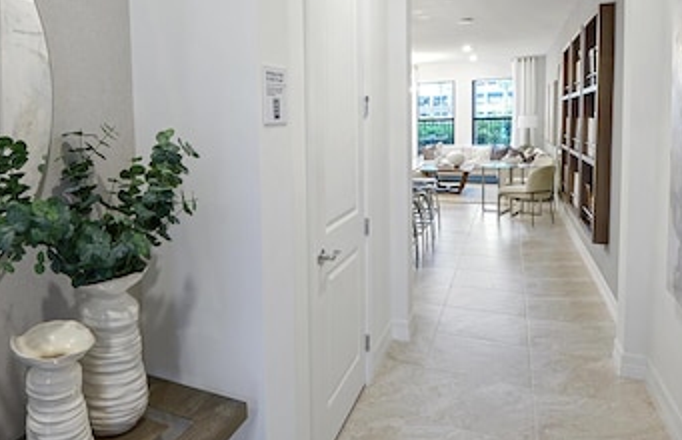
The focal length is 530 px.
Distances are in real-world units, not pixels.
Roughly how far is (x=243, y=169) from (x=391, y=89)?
2.17 metres

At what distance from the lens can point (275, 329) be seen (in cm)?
147

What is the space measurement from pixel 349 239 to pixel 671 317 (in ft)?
4.77

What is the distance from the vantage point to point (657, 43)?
9.43 feet

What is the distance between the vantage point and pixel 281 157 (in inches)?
57.6

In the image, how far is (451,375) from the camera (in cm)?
321

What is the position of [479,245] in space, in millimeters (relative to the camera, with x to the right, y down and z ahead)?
(1455, 232, 6465)

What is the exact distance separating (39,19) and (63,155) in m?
0.33

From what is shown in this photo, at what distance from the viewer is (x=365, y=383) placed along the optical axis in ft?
9.83

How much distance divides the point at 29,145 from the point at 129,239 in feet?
1.09

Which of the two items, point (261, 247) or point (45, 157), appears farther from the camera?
point (261, 247)

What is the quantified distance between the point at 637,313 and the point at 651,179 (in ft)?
2.38

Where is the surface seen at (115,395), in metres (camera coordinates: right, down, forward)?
(-0.51, 0.39, 1.15)

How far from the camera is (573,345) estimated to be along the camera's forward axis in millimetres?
3747

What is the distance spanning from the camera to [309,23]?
1.91 metres

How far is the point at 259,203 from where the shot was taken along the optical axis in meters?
1.34

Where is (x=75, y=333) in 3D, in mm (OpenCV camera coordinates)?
(-544, 231, 1017)

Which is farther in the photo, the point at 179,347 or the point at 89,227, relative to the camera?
the point at 179,347

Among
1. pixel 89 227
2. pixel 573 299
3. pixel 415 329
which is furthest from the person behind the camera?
pixel 573 299

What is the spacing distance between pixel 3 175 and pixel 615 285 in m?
4.11

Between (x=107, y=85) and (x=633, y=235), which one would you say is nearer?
(x=107, y=85)

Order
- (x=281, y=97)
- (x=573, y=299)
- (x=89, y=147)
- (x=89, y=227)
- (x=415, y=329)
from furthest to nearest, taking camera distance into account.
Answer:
(x=573, y=299) > (x=415, y=329) > (x=281, y=97) > (x=89, y=147) > (x=89, y=227)

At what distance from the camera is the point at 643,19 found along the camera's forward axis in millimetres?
2910
